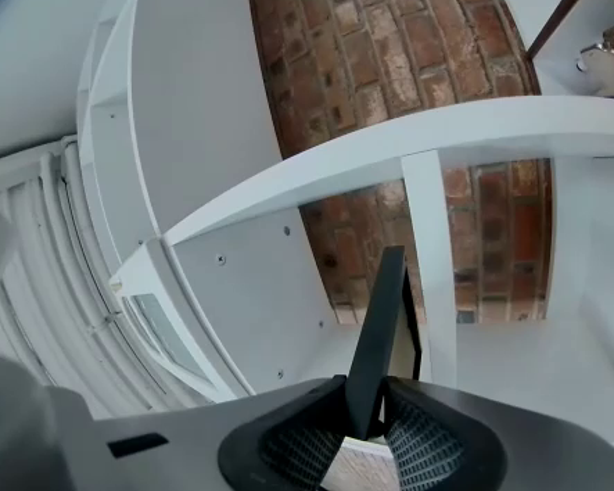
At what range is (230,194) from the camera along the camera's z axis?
0.134m

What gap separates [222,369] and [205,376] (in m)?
0.108

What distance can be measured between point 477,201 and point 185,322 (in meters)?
0.455

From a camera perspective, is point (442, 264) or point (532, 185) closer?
point (442, 264)

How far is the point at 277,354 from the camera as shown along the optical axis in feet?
0.951

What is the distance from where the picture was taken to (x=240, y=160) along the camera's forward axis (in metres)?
0.321

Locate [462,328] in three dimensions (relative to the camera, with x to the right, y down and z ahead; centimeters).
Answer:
(25.1, 13.5, 26.4)

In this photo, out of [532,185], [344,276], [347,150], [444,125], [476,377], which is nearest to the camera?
[444,125]

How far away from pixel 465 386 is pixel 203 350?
1.059ft

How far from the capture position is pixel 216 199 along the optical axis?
143mm

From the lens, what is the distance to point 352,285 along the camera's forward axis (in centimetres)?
46.5

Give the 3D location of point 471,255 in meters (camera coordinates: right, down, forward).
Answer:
(0.294, 0.012, 0.301)

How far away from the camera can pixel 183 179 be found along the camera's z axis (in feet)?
0.807

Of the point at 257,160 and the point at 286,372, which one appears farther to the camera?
the point at 257,160

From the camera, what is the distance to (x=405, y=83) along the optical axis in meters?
0.289

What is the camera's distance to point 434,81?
0.260 metres

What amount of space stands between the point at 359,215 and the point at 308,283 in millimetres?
166

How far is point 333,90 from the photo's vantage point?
36.2 centimetres

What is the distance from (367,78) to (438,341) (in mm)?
426

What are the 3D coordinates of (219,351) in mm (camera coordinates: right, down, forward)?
(-112, 125, 240)

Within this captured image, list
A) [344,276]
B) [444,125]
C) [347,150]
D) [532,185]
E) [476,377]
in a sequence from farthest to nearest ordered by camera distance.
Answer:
[344,276], [532,185], [476,377], [347,150], [444,125]

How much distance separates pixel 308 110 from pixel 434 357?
1.522ft

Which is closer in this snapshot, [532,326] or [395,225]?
[532,326]
